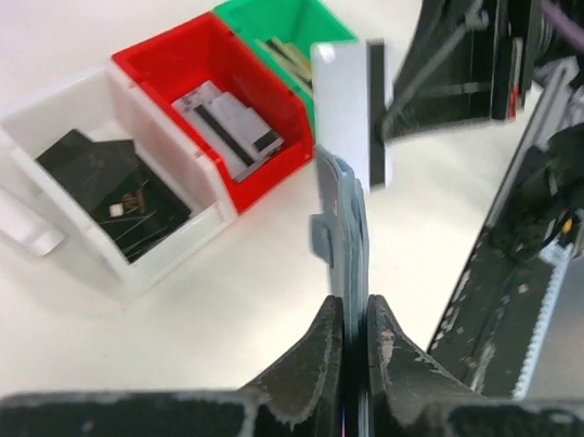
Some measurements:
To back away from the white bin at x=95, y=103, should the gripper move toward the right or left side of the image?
right
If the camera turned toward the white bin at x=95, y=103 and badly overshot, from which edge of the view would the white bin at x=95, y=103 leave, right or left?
right
